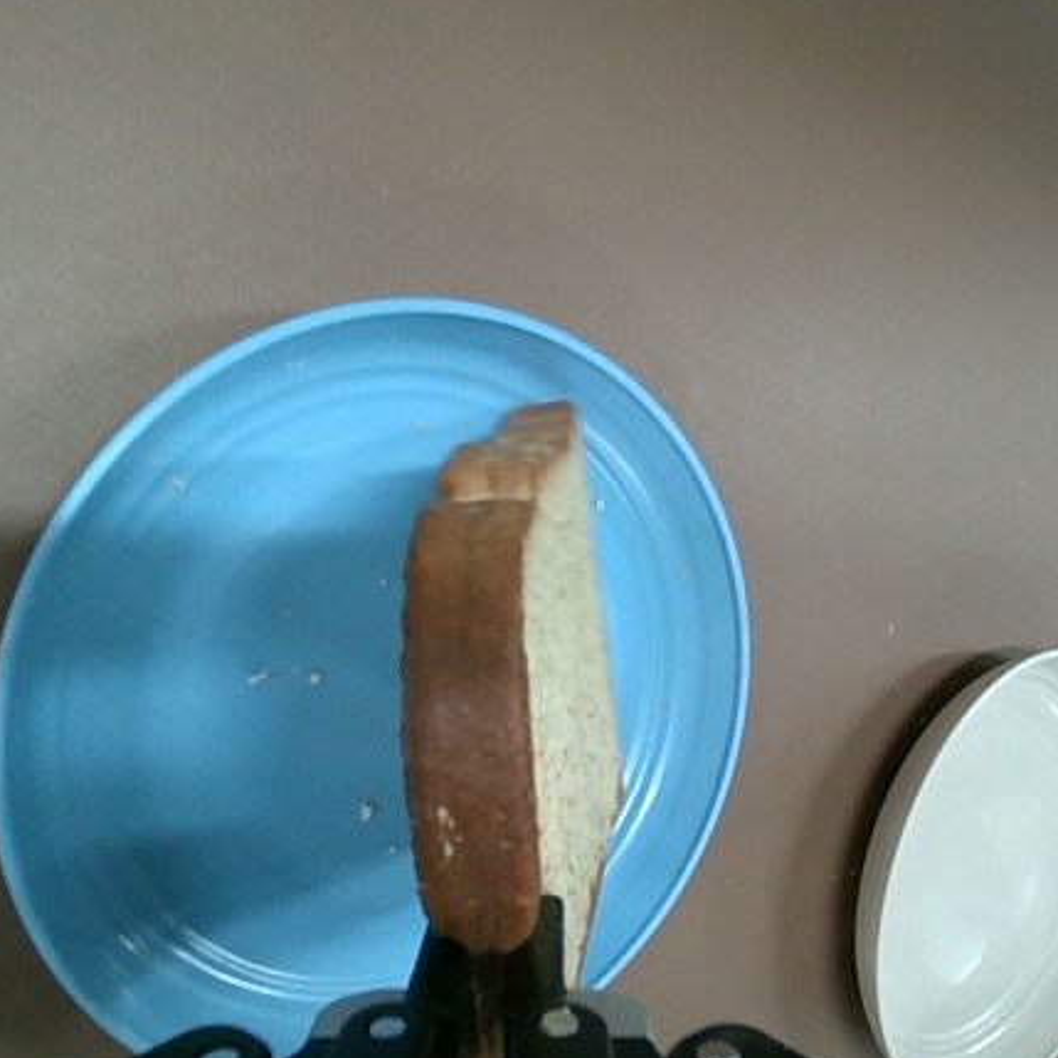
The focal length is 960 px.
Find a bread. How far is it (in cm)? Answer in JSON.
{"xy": [511, 726], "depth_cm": 12.8}
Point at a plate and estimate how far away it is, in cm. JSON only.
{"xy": [1004, 861], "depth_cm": 43.2}
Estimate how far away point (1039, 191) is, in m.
0.391
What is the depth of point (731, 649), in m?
0.279
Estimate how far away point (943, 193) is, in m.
0.358
